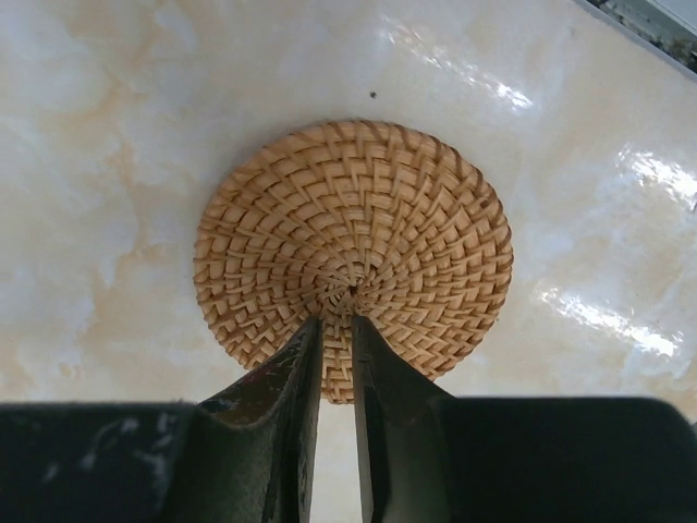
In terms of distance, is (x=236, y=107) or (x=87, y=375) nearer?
(x=236, y=107)

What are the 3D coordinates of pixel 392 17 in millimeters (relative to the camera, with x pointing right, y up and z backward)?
(12, 67, -114)

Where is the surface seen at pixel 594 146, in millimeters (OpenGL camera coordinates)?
(78, 37, -133)

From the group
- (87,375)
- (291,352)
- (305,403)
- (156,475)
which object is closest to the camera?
(156,475)

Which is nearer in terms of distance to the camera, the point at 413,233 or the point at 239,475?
the point at 239,475

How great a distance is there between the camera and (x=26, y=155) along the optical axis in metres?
0.12

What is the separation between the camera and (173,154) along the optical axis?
0.415ft

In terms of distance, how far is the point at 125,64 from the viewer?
115mm

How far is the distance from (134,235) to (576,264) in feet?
0.50

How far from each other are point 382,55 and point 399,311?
0.08 meters

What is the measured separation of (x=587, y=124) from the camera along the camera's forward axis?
13.0 centimetres

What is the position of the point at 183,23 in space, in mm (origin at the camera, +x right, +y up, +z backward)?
(-43, 64, -111)

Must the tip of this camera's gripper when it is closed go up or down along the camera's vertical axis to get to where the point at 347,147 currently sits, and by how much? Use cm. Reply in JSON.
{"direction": "up", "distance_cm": 5.5}

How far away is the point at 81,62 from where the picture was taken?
114 millimetres

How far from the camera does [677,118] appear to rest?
13.1cm

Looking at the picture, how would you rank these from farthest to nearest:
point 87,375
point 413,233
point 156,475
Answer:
1. point 87,375
2. point 413,233
3. point 156,475

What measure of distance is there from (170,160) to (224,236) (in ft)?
0.09

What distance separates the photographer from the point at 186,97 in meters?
0.12

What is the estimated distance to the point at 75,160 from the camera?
0.411 ft

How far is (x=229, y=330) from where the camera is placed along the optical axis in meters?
0.15

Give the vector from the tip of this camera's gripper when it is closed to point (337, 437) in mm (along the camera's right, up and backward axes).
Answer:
(-1, -54, -35)

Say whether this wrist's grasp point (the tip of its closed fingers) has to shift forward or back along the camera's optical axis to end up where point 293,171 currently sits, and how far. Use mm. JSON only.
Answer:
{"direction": "back", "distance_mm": 21}

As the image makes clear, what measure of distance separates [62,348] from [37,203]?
0.06 meters

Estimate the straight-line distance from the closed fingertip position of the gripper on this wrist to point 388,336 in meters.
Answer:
0.02

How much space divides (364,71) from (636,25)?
0.08 meters

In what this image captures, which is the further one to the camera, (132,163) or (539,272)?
(539,272)

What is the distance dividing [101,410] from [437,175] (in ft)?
0.38
